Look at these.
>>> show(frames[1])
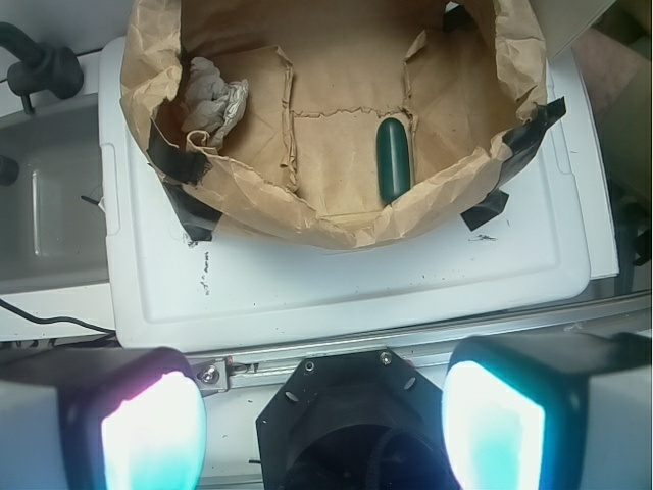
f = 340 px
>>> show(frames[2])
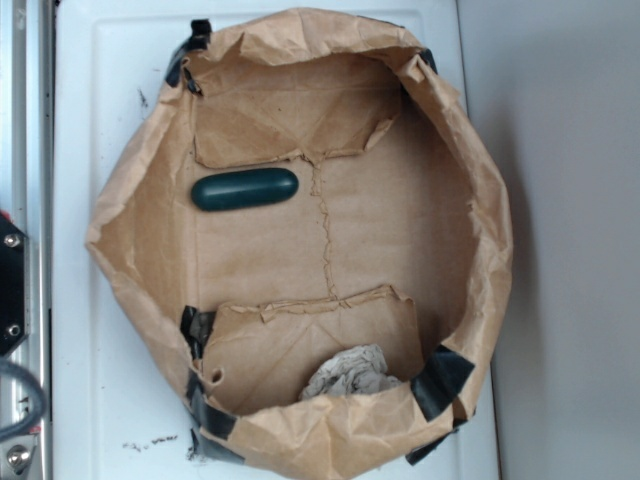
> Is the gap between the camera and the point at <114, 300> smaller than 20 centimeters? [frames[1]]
No.
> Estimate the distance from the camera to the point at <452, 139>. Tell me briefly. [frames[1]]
That's 28.5 centimeters.
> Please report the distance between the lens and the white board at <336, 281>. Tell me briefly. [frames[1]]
About 28.1 centimeters.
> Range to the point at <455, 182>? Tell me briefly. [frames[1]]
The point at <455, 182> sits about 16.9 centimeters away.
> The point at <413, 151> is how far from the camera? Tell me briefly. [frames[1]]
It's about 27.9 centimeters away.
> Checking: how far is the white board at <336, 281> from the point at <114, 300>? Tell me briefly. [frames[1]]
Roughly 19.3 centimeters.
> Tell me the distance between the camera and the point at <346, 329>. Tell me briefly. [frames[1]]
Roughly 27.8 centimeters from the viewpoint.
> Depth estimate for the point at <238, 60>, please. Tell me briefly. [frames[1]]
28.6 centimeters from the camera.
